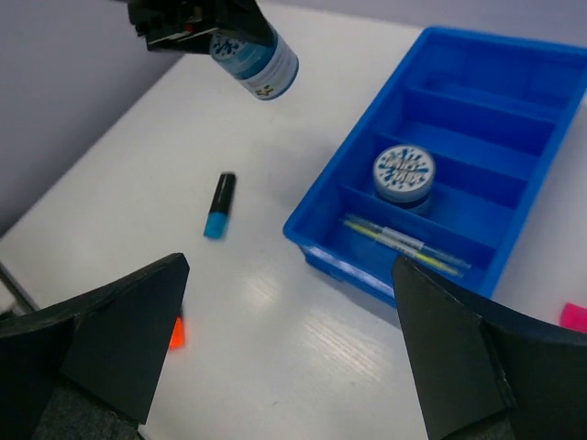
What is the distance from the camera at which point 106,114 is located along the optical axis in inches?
27.52

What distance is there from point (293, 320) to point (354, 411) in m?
0.111

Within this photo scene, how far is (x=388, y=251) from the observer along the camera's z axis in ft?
1.362

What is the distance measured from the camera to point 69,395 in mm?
77

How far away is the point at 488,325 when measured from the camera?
0.249 ft

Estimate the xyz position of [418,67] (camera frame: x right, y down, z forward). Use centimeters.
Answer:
(15.5, -19.8, 47.2)

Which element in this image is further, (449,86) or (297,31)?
(297,31)

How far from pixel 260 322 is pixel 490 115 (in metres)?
0.361

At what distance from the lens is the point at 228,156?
1.840 feet

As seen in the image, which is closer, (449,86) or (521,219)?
(521,219)

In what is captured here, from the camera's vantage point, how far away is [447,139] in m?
0.469

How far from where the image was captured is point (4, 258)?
1.893ft

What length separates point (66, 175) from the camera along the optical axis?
2.106 feet

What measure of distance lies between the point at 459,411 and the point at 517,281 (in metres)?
0.338

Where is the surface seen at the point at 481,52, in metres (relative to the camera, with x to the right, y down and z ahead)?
(0.227, -0.207, 0.447)

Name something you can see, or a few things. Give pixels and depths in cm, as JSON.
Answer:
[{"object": "held tub", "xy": [257, 60], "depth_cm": 35.0}, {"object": "blue-ended marker", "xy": [219, 205], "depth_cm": 49.8}]

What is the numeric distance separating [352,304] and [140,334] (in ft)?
1.032
